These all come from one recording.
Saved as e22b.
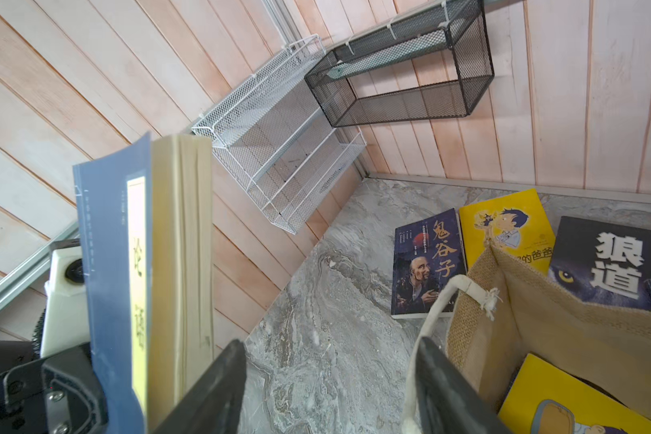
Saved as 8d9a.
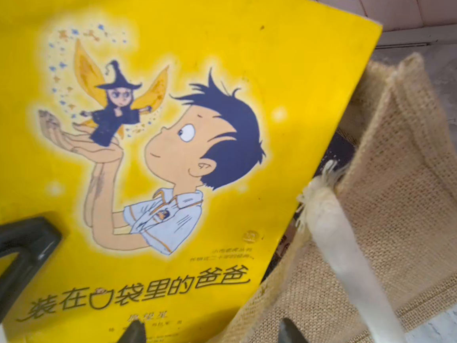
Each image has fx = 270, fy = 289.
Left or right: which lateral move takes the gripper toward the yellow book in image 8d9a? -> Left.
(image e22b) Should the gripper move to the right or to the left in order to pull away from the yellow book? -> Left.
